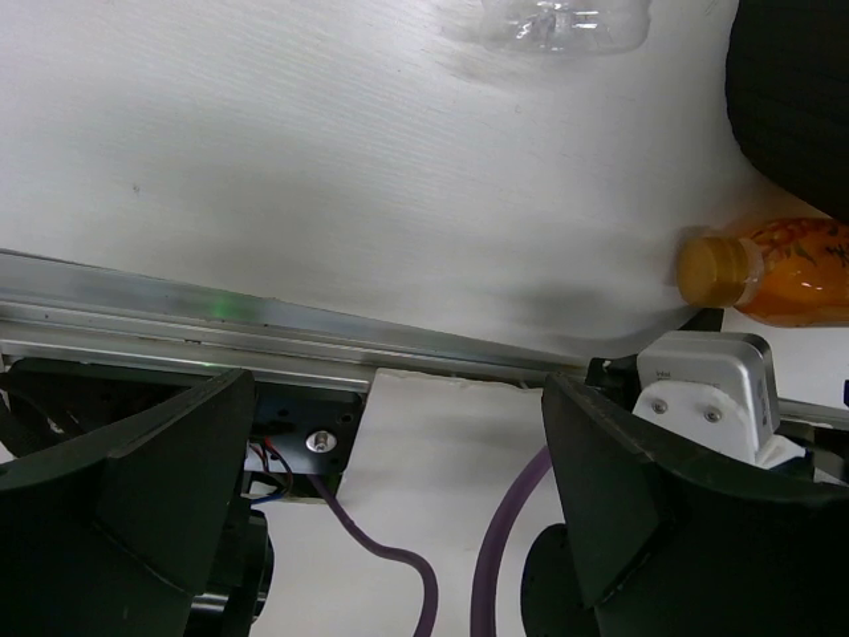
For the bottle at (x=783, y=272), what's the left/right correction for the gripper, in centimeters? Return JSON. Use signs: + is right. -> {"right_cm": 19.9}
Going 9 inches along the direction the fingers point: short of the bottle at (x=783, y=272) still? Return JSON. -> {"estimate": false}
